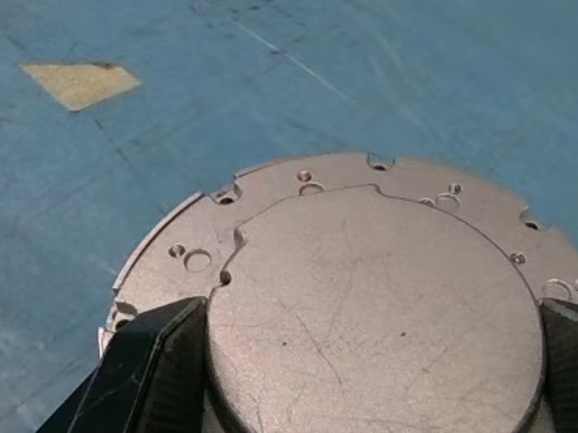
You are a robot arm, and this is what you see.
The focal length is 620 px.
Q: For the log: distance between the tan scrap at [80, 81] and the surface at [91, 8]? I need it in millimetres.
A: 37mm
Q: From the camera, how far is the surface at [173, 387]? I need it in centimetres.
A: 8.0cm
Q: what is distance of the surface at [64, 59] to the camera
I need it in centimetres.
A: 19.3cm
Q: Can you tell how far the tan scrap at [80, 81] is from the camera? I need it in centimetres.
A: 18.7cm
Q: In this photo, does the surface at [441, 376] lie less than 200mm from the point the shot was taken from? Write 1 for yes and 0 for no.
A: 1
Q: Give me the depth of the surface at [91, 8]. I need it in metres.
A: 0.210m
